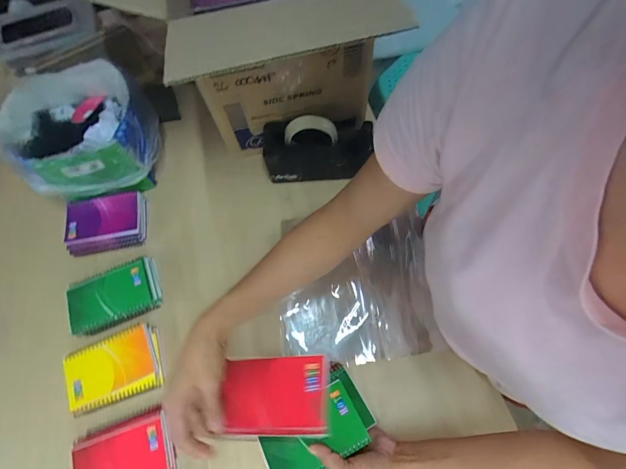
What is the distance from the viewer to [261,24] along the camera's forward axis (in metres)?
0.460

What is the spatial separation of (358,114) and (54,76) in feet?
1.911

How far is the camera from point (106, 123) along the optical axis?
23.24 inches

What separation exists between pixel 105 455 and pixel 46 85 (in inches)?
26.17

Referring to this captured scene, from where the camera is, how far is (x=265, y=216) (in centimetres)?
67.4

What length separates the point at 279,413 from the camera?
35.7 cm

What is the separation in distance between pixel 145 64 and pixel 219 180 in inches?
13.23

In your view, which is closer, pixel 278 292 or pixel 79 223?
pixel 278 292

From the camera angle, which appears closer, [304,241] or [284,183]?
[304,241]

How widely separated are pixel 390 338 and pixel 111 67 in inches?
27.20

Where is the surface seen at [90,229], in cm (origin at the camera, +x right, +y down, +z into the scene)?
(-40.6, -1.0, 60.3)

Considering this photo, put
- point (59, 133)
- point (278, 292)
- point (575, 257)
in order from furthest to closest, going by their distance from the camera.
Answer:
point (59, 133) → point (278, 292) → point (575, 257)

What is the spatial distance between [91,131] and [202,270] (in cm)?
33.7

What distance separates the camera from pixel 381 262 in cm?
58.7

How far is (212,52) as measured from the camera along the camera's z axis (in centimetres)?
47.8

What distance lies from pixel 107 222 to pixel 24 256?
198 millimetres

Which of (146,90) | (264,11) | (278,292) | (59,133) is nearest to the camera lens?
(278,292)

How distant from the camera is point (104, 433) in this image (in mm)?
495

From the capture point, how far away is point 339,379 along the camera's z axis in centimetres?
45.5

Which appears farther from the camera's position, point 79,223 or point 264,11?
point 79,223

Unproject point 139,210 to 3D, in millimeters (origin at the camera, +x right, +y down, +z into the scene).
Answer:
(-331, -46, 631)

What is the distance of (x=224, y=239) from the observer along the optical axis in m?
0.730

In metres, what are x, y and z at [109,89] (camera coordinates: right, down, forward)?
(-0.412, -0.295, 0.669)
